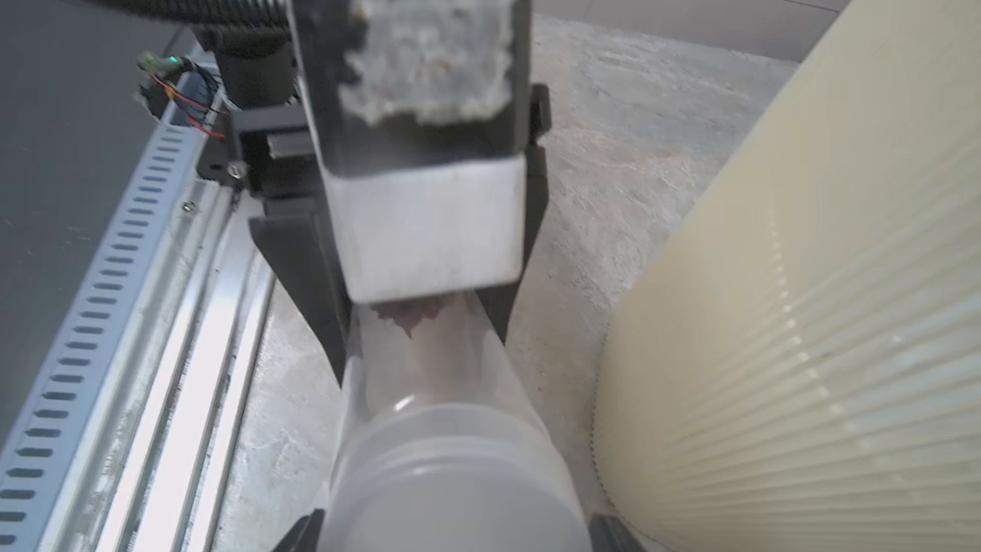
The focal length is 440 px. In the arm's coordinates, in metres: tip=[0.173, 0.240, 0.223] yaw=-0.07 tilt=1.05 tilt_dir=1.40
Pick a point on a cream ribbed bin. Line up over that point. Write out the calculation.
Cream ribbed bin: pixel (841, 366)
Spot straight below the gripper: (458, 536)
Error right in the image ≈ 0.125 m
Error up in the image ≈ 0.049 m
Image right, in the arm's axes = (cos(yaw), sin(yaw)) = (cos(-0.07), sin(-0.07)) = (0.998, -0.070)
Image up, in the arm's axes = (-sin(yaw), cos(yaw)) = (0.070, 0.998)
Move = error right × image right + error up × image up = 0.125 × (0.998, -0.070) + 0.049 × (0.070, 0.998) = (0.128, 0.040) m
Goal = tip + move = (0.173, 0.240) + (0.128, 0.040) = (0.301, 0.280) m
Length of the move = √(0.128² + 0.040²) = 0.134 m
Lined up before the move (within 0.02 m)? 0.134 ≥ 0.02, so no
